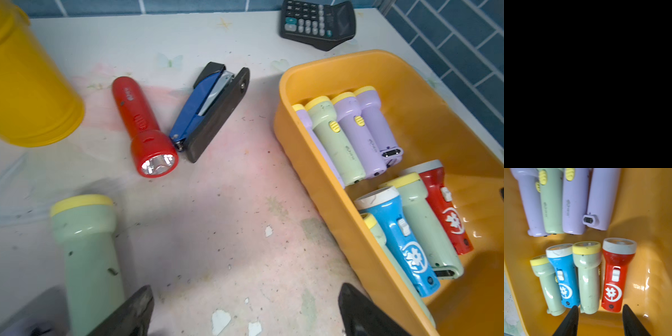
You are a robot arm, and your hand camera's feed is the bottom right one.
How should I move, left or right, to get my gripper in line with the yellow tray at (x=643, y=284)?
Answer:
right
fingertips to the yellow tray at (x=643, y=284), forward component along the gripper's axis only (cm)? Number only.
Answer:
6.6
